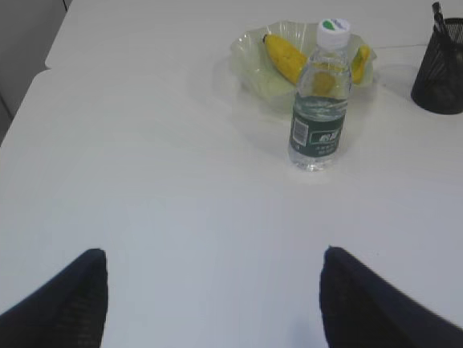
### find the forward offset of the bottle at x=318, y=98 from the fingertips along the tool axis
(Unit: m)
0.328 m

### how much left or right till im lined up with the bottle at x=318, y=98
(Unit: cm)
11.7 cm to the right

